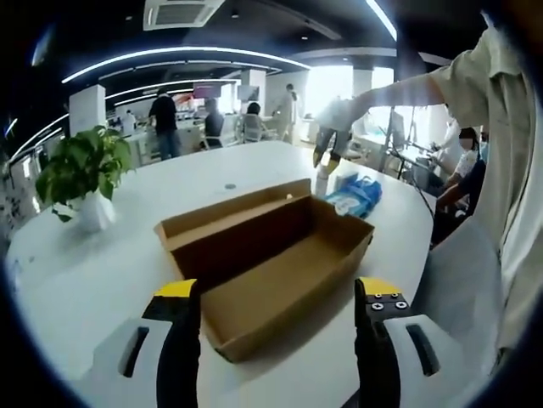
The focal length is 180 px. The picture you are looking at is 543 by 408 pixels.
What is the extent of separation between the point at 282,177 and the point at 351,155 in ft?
7.70

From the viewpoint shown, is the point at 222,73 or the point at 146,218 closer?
the point at 146,218

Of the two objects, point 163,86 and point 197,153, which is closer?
point 197,153

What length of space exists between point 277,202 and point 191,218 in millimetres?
218

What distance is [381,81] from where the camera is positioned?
10.978 feet

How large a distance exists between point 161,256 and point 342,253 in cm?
37.3

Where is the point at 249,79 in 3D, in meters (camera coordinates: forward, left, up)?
(5.031, 0.961, 4.179)

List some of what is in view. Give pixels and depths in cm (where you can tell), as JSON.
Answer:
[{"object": "open box", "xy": [270, 270], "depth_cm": 30.0}, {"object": "table", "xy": [102, 280]}]

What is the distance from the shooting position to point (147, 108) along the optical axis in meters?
4.18

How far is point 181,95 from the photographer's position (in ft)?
14.48

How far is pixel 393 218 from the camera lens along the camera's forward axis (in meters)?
0.46

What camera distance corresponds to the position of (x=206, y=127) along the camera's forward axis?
2.49 meters

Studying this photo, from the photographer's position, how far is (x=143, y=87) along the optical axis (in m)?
3.67

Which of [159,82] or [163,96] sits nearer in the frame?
[163,96]

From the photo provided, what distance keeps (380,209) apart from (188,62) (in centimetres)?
556.8

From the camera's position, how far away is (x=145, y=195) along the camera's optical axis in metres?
0.52

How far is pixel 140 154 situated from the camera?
7.399 ft

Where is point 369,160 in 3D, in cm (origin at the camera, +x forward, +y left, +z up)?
(249.4, -143.1, 65.6)
